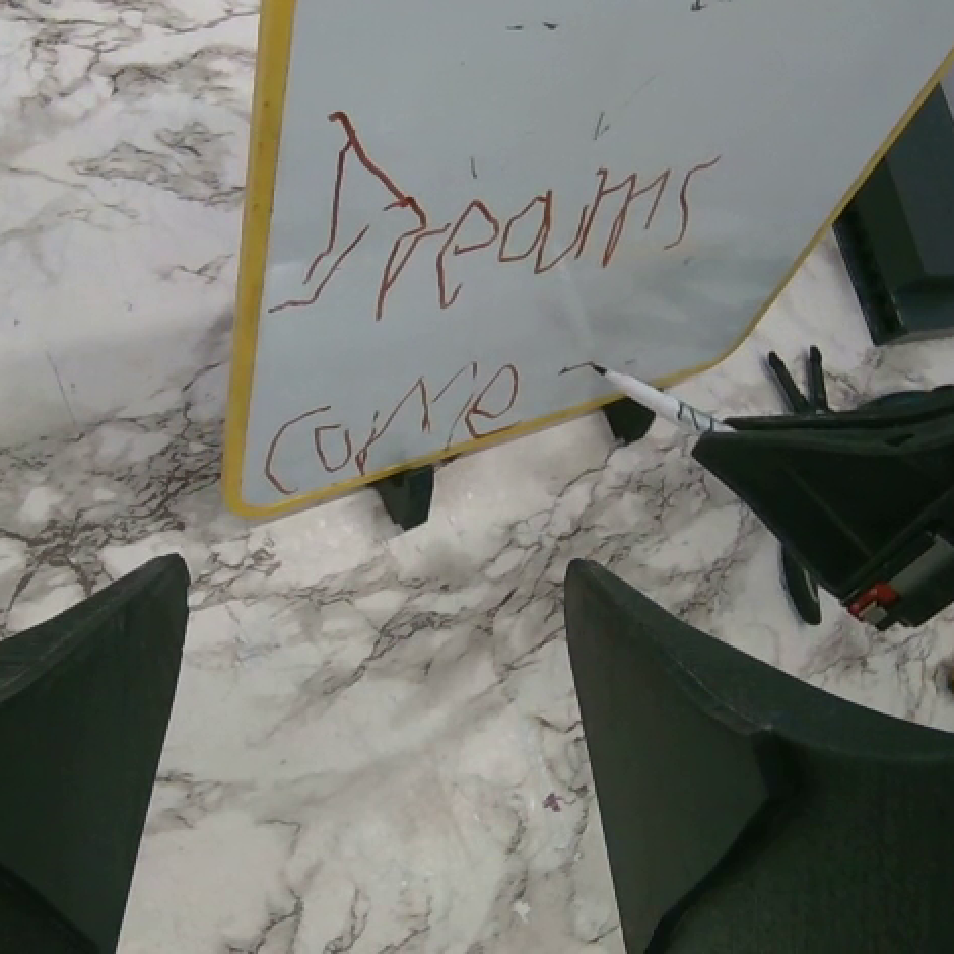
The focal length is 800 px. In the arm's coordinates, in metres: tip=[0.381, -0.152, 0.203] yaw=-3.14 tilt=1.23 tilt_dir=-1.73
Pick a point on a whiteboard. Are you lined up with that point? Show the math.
Whiteboard: at (518, 181)
Where the gripper would land if lowered straight down: (200, 661)
Gap right in the picture ≈ 0.058 m
Gap up in the picture ≈ 0.132 m
Picture right, in the arm's axes = (cos(yaw), sin(yaw)) = (cos(-3.14), sin(-3.14)) = (-1.000, -0.002)
Picture up, in the arm's axes = (-sin(yaw), cos(yaw)) = (0.002, -1.000)
Move = gap right · picture right + gap up · picture up = 0.058 · (-1.000, -0.002) + 0.132 · (0.002, -1.000) = (-0.058, -0.132) m
Goal = tip + move = (0.381, -0.152) + (-0.058, -0.132) = (0.323, -0.284) m
Distance to move = √((-0.058)² + (-0.132)²) = 0.144 m
Lined up (within 0.02 m)? 0.144 ≥ 0.02, so no
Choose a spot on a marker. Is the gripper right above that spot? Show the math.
Marker: at (662, 404)
Where the gripper would land if lowered straight down: (200, 661)
Gap right in the picture ≈ 0.175 m
Gap up in the picture ≈ 0.109 m
Picture right, in the arm's axes = (cos(yaw), sin(yaw)) = (cos(-3.14), sin(-3.14)) = (-1.000, -0.002)
Picture up, in the arm's axes = (-sin(yaw), cos(yaw)) = (0.002, -1.000)
Move = gap right · picture right + gap up · picture up = 0.175 · (-1.000, -0.002) + 0.109 · (0.002, -1.000) = (-0.175, -0.109) m
Goal = tip + move = (0.381, -0.152) + (-0.175, -0.109) = (0.206, -0.261) m
Distance to move = √((-0.175)² + (-0.109)²) = 0.206 m
Lined up (within 0.02 m)? 0.206 ≥ 0.02, so no
